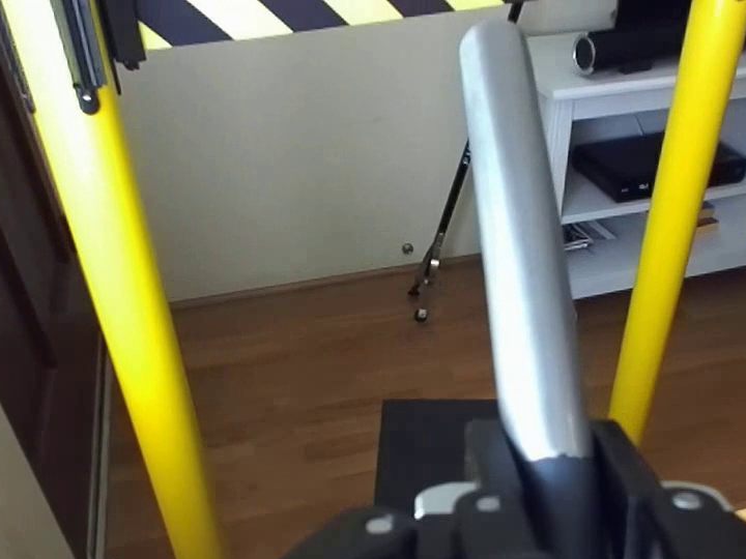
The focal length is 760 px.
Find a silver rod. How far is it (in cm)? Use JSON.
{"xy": [533, 319], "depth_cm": 15.6}
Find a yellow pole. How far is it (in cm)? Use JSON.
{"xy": [81, 136], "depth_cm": 57.4}
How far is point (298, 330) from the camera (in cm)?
200.4
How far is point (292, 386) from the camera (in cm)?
182.5
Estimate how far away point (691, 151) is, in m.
0.893
